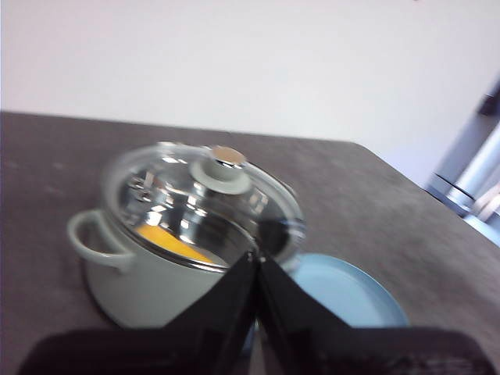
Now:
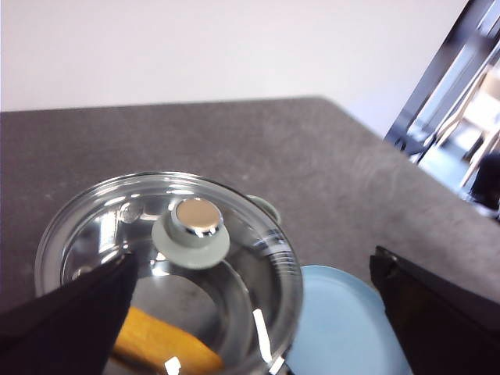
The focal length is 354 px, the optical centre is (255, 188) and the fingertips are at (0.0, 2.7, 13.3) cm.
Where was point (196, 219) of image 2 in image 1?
[226, 156]
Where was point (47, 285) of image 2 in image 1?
[111, 189]
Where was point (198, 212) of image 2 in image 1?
[228, 154]
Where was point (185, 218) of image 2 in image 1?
[218, 154]
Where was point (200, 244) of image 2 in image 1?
[226, 179]
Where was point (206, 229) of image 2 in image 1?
[232, 163]
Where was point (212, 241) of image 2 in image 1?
[235, 180]
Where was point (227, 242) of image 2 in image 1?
[247, 183]
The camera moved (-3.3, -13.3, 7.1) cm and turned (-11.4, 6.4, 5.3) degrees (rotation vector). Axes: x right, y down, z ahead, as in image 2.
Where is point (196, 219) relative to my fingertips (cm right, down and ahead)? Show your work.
In image 1: (226, 156)
Lens distortion: small
With the camera's turn undone = (226, 156) rotated by (11.4, -6.4, -5.3) degrees = (177, 87)
Shift in y = 87 - 219 = -132 px
Pixels from centre = 87 - 188 = -101 px
Depth = (focal length * move down - pixels from centre * move ahead) / shift = (354 * (-13.3) - (-101) * 7.1) / (-132) = (-4708.2 - (-717.1)) / (-132) = -3991.1 / (-132) = 30.2 cm
Right of the camera = (x - centre x) * depth / focal length = (196 - 255) * 30.2 / 354 = -5.0 cm
Down from the camera = (y - centre y) * depth / focal length = (219 - 188) * 30.2 / 354 = 2.6 cm
Offset = (right, down, depth) - fingertips = (-5.0, 2.6, 30.2) - (0.0, 2.7, 13.3) = (-5.0, -0.1, 16.9) cm
Would closing now pinch that exact spot? no
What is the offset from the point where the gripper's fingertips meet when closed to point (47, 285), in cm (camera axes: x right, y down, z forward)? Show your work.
In image 1: (111, 189)
Lens distortion: small
With the camera's turn undone = (111, 189) rotated by (11.4, -6.4, -5.3) degrees = (57, 132)
Shift in y = 132 - 285 = -153 px
Pixels from centre = 132 - 188 = -56 px
Depth = (focal length * move down - pixels from centre * move ahead) / shift = (354 * (-13.3) - (-56) * 7.1) / (-153) = (-4708.2 - (-397.6)) / (-153) = -4310.6 / (-153) = 28.2 cm
Right of the camera = (x - centre x) * depth / focal length = (47 - 255) * 28.2 / 354 = -16.6 cm
Down from the camera = (y - centre y) * depth / focal length = (285 - 188) * 28.2 / 354 = 7.7 cm
Offset = (right, down, depth) - fingertips = (-16.6, 7.7, 28.2) - (0.0, 2.7, 13.3) = (-16.6, 5.0, 14.9) cm
Would closing now pinch that exact spot? no
